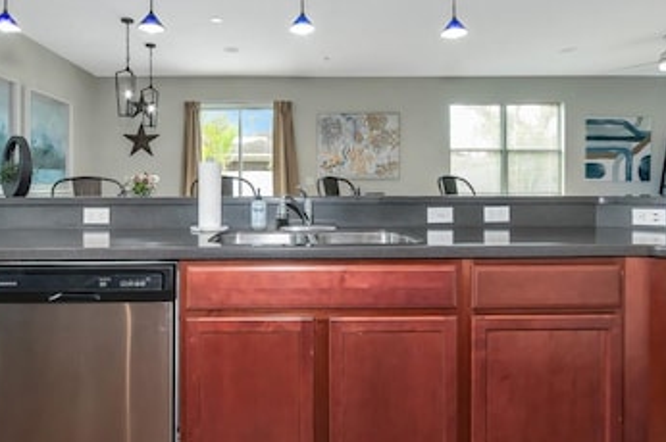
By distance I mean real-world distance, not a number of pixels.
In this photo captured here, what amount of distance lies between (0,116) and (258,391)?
4596mm

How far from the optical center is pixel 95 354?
1.70 meters

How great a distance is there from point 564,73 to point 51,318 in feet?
25.8

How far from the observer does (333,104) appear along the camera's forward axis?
770cm

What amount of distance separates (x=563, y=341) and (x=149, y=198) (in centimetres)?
175

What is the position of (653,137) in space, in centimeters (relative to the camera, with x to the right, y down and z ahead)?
(463, -125, 817)

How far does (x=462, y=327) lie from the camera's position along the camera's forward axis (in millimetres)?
1860

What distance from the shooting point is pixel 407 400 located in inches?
72.8

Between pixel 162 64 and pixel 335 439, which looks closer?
pixel 335 439

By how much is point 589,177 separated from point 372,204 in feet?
22.0

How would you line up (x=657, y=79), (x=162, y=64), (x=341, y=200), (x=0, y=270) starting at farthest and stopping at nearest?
(x=657, y=79) → (x=162, y=64) → (x=341, y=200) → (x=0, y=270)

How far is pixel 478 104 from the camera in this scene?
8.00 meters

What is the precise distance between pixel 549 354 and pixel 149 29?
234 centimetres

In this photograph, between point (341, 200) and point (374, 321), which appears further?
point (341, 200)

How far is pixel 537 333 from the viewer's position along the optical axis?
1.88m

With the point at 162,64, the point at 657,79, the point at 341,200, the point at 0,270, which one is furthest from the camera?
the point at 657,79

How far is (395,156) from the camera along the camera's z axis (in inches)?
308

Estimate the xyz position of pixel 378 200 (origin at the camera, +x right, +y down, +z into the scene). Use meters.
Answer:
(0.20, -0.10, 2.48)

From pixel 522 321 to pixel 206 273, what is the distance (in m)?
1.08

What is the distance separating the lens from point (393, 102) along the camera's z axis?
25.6 ft

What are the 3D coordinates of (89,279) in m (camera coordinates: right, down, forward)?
(-0.80, 0.19, 1.67)

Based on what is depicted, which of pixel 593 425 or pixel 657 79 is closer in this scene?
pixel 593 425

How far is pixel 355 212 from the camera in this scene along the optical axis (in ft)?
8.20
